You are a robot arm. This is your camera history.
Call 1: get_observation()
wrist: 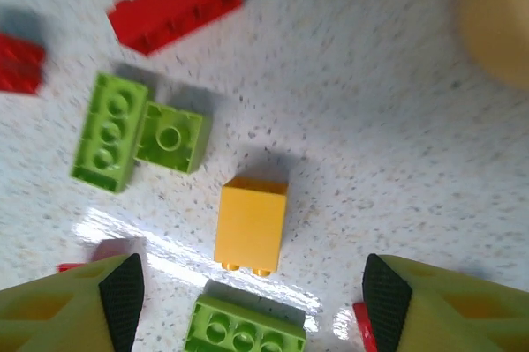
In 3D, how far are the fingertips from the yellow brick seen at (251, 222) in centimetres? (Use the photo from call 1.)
7.3
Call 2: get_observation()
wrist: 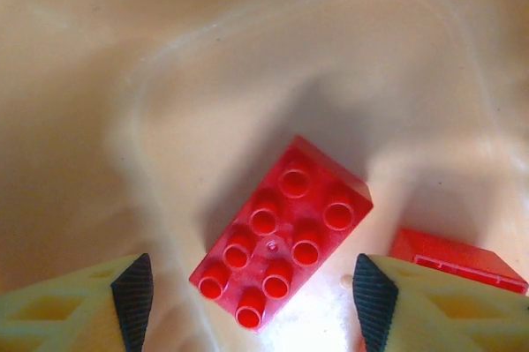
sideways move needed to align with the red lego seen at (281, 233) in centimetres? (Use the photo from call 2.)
1.0 right
